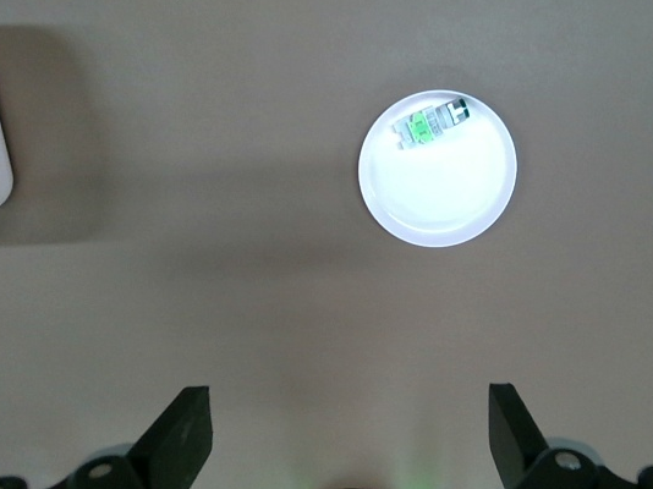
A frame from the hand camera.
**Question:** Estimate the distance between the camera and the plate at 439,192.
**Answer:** roughly 57.3 cm

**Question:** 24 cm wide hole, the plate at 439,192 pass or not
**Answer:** yes

